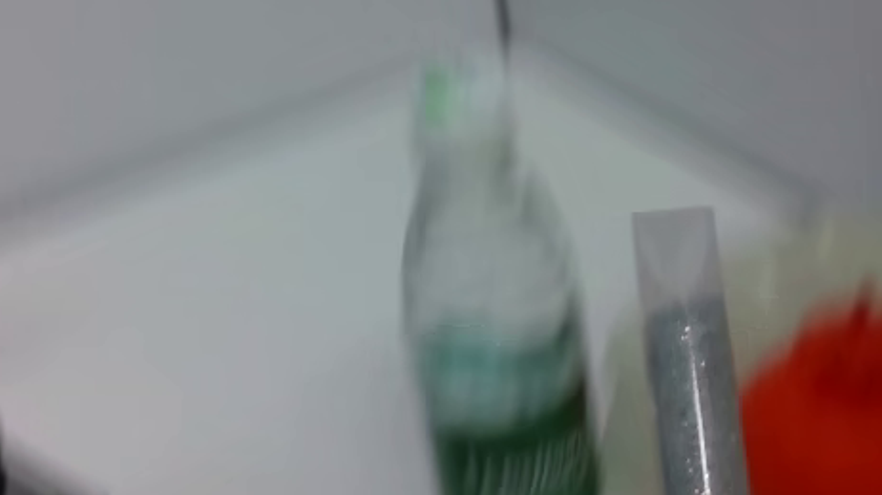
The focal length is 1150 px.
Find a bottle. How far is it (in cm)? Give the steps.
Position in the image: (491, 291)
Opposite edges: (409, 334), (579, 313)
Size in pixels = sqrt((579 - 409)**2 + (334 - 313)**2) = 171 px
Real size ~ 5.5 cm
Depth = focal length * real size / size in pixels = 1150 * 5.5 / 171 = 37.0 cm
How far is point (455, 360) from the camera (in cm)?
36.3
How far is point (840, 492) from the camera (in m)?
0.374
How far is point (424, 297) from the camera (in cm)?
36.3
